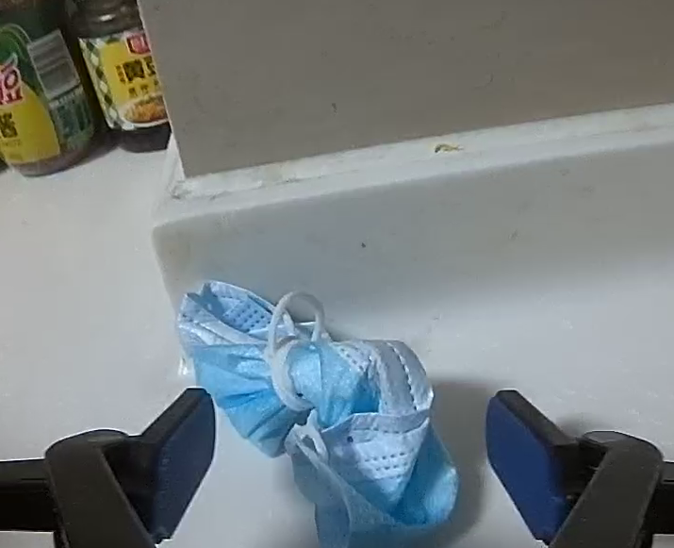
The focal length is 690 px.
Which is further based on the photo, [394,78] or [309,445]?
[394,78]

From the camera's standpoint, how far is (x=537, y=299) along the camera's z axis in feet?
0.727

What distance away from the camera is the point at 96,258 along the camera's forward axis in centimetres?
29.2

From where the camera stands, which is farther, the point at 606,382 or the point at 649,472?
the point at 606,382

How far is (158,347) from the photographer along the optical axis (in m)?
0.238

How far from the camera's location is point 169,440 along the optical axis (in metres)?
0.109

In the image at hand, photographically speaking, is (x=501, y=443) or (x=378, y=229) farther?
(x=378, y=229)

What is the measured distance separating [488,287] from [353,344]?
2.77 inches

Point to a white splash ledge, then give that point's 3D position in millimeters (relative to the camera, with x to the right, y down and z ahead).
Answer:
(539, 186), at (60, -25, 201)

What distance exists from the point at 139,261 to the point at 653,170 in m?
0.199

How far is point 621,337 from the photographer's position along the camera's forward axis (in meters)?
0.207

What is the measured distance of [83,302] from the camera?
0.266 metres

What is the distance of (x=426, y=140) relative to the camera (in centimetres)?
20.4

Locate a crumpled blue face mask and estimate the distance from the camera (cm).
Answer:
(341,431), 15.9 cm

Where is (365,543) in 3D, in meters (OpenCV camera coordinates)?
(0.006, 0.059, 0.147)

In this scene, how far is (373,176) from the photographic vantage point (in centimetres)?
19.9

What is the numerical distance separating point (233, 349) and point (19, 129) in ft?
0.773

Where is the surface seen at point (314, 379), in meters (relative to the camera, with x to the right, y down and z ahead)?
(-0.005, 0.025, 0.166)

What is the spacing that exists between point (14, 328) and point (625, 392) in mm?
223
